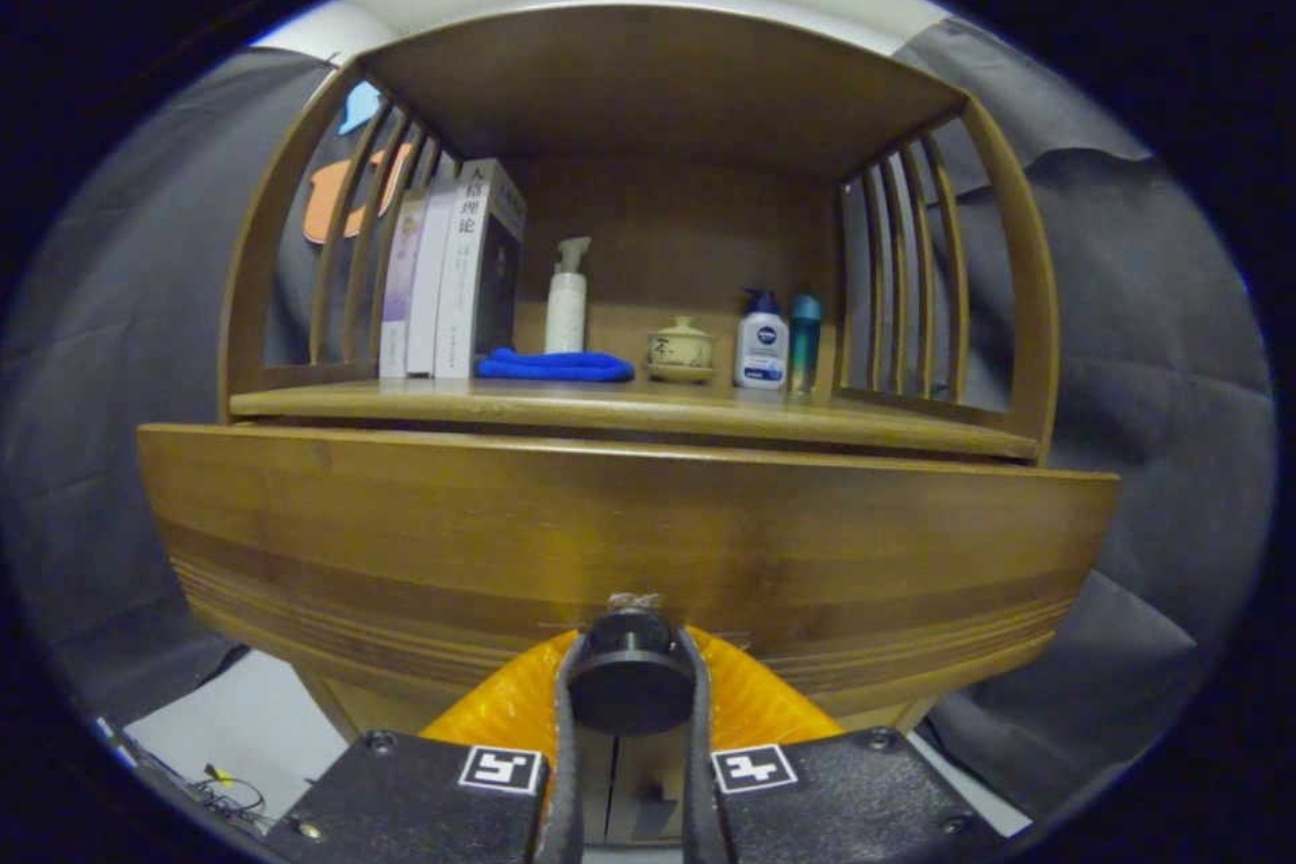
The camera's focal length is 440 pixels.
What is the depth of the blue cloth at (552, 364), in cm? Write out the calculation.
Physical size: about 14.8 cm
Opposite edges: (481, 362), (634, 368)
Size in pixels = sqrt((634 - 481)^2 + (368 - 362)^2) = 153 px
Distance = focal length * physical size / size in pixels = 440 * 14.8 / 153 = 42.6 cm
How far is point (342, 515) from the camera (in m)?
0.138
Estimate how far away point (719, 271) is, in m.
0.518
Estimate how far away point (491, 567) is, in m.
0.143
